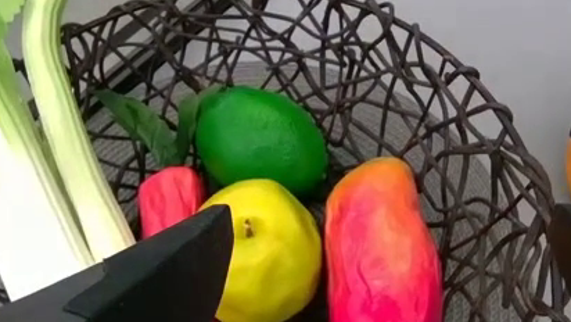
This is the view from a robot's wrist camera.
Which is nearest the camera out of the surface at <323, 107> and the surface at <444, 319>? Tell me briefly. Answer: The surface at <444, 319> is closest.
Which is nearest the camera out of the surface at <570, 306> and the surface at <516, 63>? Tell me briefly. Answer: The surface at <570, 306> is closest.
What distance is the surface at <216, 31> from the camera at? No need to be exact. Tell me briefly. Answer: Depth: 11 in.
